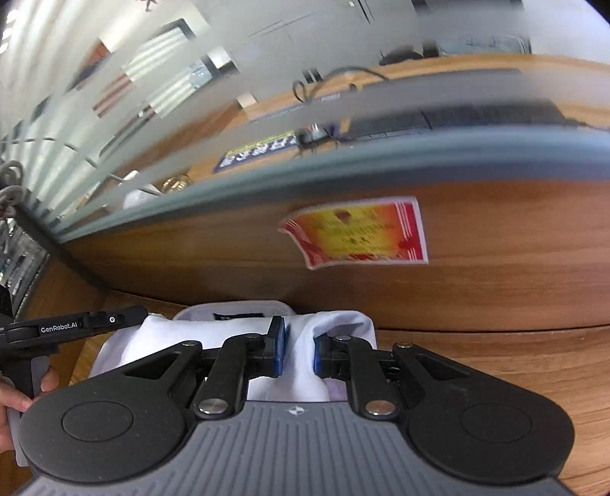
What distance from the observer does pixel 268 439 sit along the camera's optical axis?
4.8cm

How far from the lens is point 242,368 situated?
75 mm

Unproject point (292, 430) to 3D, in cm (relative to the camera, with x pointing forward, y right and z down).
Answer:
(5.0, 0.0, 3.5)

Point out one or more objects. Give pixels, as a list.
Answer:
- white shirt (160, 339)

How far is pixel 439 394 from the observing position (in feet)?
0.188

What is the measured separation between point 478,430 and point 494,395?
0.015 metres

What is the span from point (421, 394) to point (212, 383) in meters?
0.054

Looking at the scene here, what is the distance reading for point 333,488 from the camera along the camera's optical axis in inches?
1.39

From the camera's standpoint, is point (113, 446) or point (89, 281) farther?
point (89, 281)

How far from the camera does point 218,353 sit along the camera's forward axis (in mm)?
83

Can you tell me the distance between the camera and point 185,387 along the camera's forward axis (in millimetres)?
70

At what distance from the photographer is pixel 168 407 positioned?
0.174ft

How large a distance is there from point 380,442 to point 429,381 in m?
0.026

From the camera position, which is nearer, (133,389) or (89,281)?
(133,389)

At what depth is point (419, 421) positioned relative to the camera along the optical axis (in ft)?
0.163

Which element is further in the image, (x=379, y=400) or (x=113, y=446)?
(x=379, y=400)

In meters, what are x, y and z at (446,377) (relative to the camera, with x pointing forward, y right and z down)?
(0.070, 0.045, 0.035)
